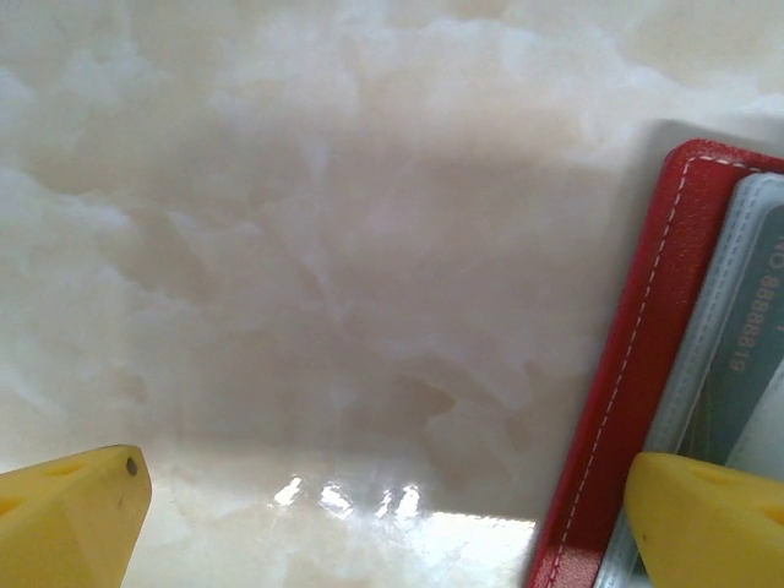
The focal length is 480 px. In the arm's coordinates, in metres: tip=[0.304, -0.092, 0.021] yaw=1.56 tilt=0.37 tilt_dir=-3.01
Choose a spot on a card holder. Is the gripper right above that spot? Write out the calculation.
Card holder: at (703, 170)
Going straight down, the gripper lands at: (391, 450)
Offset right in the picture: about 0.058 m
Offset up in the picture: about 0.058 m
Picture right, in the arm's axes = (cos(yaw), sin(yaw)) = (cos(1.56), sin(1.56)) = (0.011, 1.000)
Picture up, in the arm's axes = (-sin(yaw), cos(yaw)) = (-1.000, 0.011)
Move = offset right * picture right + offset up * picture up = 0.058 * (0.011, 1.000) + 0.058 * (-1.000, 0.011) = (-0.057, 0.059) m
Goal = tip + move = (0.304, -0.092) + (-0.057, 0.059) = (0.247, -0.033) m
Length of the move = sqrt((-0.057)^2 + 0.059^2) = 0.082 m
Lined up (within 0.02 m)? 0.082 >= 0.02, so no
